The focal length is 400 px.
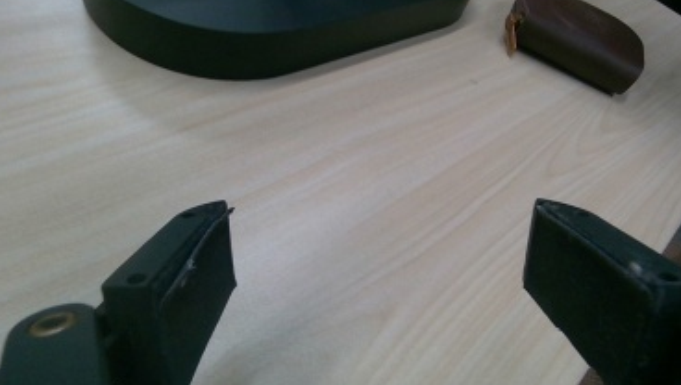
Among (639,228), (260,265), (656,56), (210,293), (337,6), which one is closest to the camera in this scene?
(210,293)

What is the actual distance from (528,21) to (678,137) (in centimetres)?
14.6

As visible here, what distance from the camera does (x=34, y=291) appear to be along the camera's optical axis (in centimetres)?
13.2

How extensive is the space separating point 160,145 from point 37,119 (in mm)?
50

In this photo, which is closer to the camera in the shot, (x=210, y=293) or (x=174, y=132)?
(x=210, y=293)

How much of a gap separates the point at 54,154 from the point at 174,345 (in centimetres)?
13.5

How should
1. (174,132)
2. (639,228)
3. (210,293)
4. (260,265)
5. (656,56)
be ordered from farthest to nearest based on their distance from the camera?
1. (656,56)
2. (639,228)
3. (174,132)
4. (260,265)
5. (210,293)

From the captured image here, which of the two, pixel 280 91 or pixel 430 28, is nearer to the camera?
pixel 280 91

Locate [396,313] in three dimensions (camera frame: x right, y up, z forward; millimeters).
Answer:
(23, -49, 161)

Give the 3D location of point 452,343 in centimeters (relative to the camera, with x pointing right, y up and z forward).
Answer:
(4.5, -6.1, 16.0)

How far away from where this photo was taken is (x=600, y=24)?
0.32 meters

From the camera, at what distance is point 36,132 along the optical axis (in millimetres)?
166

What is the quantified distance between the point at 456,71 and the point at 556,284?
8.58 inches

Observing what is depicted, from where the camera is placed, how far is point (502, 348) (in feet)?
0.54

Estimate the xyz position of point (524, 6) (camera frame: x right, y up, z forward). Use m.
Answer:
(0.139, 0.141, 0.304)

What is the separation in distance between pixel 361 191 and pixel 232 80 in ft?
0.30

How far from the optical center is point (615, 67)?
0.972 ft

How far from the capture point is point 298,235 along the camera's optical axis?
0.17 meters

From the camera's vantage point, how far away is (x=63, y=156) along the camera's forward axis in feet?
0.54

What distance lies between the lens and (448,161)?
0.22 m

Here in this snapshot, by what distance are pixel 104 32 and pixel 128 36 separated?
2.2 cm

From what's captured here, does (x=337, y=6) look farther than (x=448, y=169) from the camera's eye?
Yes

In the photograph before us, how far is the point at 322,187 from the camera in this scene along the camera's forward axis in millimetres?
188
